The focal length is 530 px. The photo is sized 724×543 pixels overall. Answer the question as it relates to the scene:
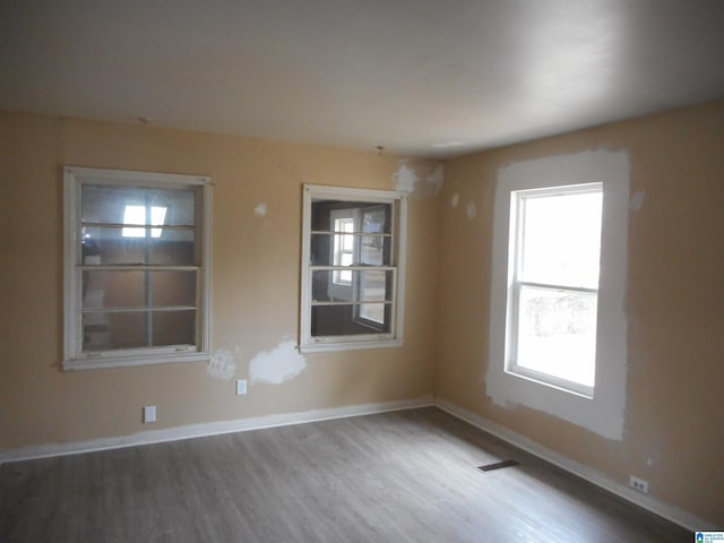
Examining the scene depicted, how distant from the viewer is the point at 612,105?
10.3 feet

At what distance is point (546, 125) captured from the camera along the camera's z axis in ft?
12.0

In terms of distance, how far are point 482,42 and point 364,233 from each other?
9.63ft

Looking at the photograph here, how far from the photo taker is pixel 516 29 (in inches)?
82.7

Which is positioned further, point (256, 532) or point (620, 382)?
point (620, 382)

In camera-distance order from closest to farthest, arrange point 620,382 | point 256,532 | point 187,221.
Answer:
point 256,532, point 620,382, point 187,221

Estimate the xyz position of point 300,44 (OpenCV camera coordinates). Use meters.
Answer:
(-0.27, -1.00, 2.32)

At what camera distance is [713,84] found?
2.69 m

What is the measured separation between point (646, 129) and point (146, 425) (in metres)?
4.18

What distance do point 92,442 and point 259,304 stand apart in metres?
1.64

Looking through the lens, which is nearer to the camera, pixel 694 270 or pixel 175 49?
pixel 175 49

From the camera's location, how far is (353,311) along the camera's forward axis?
511 centimetres

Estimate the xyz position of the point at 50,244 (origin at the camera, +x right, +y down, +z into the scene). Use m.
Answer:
(-2.25, -0.19, 3.82)

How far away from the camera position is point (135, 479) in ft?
11.7

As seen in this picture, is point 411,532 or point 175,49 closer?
point 175,49

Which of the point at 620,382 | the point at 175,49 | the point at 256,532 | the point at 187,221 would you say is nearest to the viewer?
the point at 175,49

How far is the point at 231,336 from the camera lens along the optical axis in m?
4.45

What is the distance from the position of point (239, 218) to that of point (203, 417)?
168 cm

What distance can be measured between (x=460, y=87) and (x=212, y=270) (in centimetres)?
250

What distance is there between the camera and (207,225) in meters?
4.29

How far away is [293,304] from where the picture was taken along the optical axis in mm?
4691

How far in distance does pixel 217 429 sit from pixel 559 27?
384cm

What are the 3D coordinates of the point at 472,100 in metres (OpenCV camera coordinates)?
(0.65, -1.02, 3.13)
